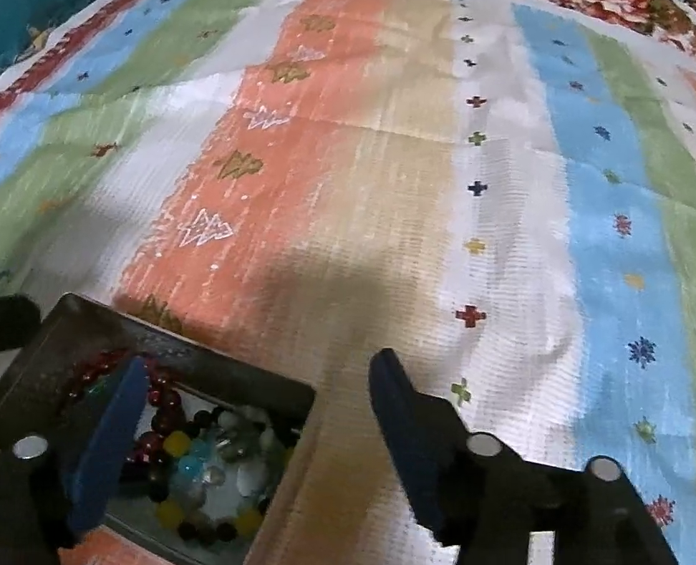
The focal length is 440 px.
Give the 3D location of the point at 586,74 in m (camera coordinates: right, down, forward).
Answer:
(0.326, -0.258, 0.470)

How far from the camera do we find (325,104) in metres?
0.389

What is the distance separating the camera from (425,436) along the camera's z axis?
0.289 feet

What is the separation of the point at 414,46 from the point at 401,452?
49.7 cm

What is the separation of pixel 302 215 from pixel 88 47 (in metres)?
0.456

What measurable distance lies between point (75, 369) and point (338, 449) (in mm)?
153

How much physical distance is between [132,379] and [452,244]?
25.0 centimetres

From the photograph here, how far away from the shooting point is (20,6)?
1.469ft

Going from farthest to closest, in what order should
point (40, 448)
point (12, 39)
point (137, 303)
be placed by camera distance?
point (12, 39) → point (137, 303) → point (40, 448)

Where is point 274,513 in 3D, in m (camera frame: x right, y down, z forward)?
(-0.025, 0.090, 0.152)

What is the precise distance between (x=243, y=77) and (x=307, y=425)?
1.160ft

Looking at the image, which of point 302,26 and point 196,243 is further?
point 302,26

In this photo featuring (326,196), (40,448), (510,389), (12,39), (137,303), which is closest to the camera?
(40,448)

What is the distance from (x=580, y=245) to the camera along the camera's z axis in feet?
1.008

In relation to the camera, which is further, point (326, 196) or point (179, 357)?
point (326, 196)

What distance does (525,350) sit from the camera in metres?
0.257

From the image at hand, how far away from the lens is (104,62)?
445 mm

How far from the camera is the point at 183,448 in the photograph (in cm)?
20.4

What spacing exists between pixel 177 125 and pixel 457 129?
0.847 feet

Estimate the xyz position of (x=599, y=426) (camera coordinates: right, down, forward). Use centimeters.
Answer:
(15.8, 8.8, 22.9)

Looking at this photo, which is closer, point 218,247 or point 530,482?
point 530,482

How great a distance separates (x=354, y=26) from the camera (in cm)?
48.7

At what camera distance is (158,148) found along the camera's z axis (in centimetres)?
35.0
